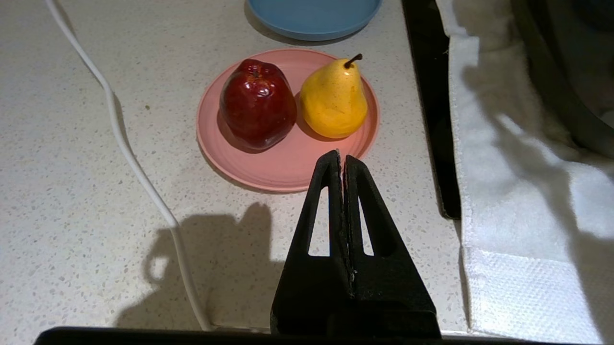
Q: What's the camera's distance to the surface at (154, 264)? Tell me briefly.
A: I'd say 27.1cm.
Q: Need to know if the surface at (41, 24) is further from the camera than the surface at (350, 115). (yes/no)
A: Yes
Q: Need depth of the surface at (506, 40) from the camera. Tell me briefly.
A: 41.0cm.
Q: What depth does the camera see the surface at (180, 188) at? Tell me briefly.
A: Around 30.7cm.
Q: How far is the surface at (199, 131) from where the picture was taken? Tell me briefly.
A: I'd say 31.4cm.
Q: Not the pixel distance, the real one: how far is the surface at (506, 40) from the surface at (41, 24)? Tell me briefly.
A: 62.4cm or so.
